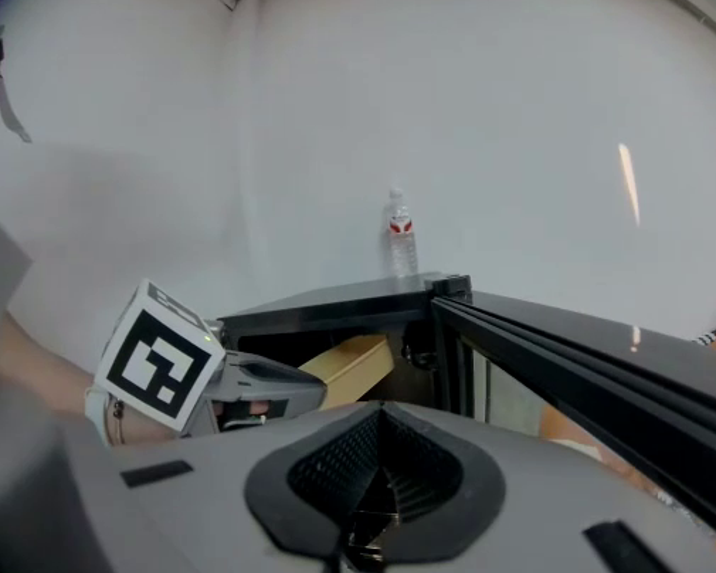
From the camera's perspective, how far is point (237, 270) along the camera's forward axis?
72.0cm

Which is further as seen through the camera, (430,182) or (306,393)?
(430,182)

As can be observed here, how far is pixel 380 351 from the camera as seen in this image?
0.931 feet

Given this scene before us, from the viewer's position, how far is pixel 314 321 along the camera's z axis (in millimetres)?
288

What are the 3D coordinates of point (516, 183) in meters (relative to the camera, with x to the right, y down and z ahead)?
(0.410, -0.283, 0.450)

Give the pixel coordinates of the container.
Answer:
(350,363)

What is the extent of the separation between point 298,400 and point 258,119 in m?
0.894

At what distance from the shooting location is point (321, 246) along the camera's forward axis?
641 mm

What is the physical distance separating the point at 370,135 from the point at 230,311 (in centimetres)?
74.6

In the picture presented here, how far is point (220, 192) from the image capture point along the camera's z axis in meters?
0.705

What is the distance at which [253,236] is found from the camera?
69.1 centimetres

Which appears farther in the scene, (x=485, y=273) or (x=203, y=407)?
(x=485, y=273)

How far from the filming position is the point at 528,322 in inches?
3.45

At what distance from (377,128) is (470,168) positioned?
0.928 feet

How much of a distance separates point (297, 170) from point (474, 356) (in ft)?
2.274

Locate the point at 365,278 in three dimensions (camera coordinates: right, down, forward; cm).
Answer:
(2.0, -2.3, 61.8)

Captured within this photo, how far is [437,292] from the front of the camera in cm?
20.9
